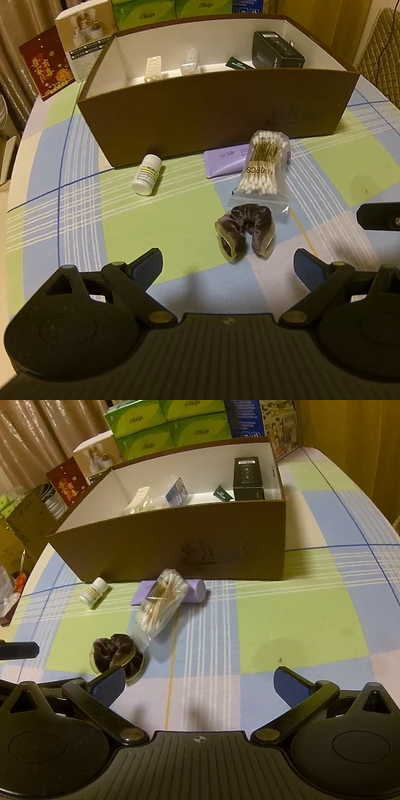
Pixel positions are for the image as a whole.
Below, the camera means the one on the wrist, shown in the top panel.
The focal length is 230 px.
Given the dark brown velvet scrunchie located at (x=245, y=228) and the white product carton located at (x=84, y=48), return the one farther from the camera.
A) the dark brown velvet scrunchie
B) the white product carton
B)
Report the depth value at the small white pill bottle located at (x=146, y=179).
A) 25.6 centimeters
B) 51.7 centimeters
A)
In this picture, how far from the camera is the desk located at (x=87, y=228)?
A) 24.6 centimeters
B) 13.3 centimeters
A)
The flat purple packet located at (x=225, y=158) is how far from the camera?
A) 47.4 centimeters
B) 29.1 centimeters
B)
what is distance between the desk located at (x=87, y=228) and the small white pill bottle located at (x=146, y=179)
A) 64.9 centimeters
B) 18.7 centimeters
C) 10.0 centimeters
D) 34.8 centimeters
C)
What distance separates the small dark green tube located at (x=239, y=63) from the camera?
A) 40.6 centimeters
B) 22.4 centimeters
A)
